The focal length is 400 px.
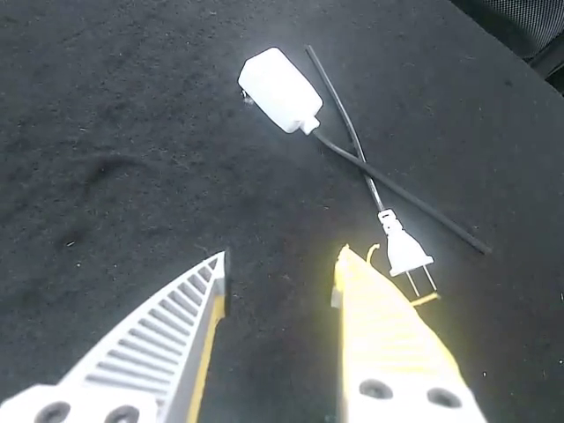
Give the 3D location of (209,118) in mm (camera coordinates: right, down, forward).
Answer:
(-39, -54, 254)

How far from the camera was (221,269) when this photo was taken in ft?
0.395

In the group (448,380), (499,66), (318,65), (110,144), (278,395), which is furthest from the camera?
(499,66)

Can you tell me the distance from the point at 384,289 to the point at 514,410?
6.71 inches

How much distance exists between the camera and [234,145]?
249mm

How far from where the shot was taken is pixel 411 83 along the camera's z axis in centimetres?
32.5

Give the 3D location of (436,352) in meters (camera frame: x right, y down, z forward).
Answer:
(0.035, 0.032, 0.086)

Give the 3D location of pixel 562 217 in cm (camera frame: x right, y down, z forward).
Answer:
(21.6, 1.0, 29.8)

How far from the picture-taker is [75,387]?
76mm

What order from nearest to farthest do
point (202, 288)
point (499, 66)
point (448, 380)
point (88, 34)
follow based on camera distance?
point (448, 380), point (202, 288), point (88, 34), point (499, 66)

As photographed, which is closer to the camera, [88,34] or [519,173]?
[88,34]

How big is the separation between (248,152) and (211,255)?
0.072 metres

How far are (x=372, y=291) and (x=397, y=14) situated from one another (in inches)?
13.07

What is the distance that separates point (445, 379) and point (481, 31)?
40.8 centimetres

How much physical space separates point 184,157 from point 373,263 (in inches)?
5.01

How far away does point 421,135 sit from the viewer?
0.300m

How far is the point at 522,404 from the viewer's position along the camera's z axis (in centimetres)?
21.9

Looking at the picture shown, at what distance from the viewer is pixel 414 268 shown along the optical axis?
0.241 metres

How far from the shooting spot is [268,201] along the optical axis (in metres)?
0.237

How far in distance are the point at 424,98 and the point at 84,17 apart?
0.830ft

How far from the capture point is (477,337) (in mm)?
231

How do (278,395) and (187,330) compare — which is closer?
(187,330)

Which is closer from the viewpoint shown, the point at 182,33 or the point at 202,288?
the point at 202,288
